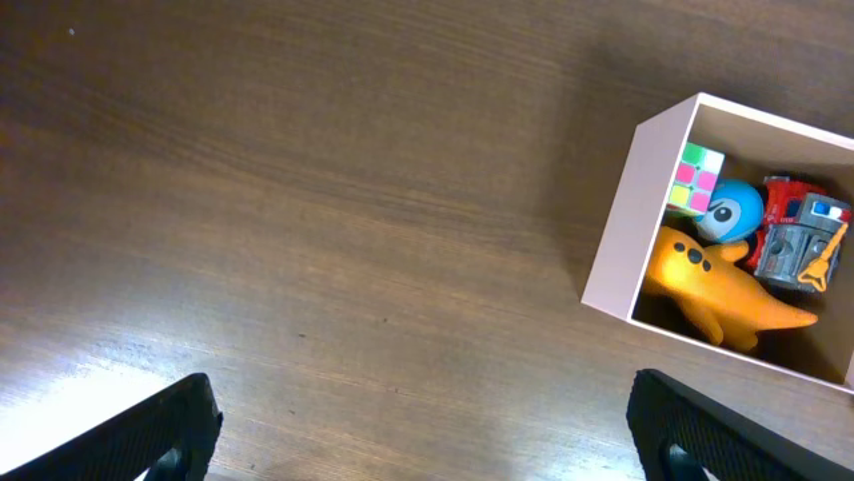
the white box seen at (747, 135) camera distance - 36.6 cm
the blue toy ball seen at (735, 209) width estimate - 4.5 cm
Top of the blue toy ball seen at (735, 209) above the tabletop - 6.0 cm
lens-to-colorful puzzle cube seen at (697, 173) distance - 37.5 cm
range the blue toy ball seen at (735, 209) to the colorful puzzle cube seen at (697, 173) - 4.6 cm
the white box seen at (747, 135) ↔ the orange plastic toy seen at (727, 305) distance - 14.6 cm
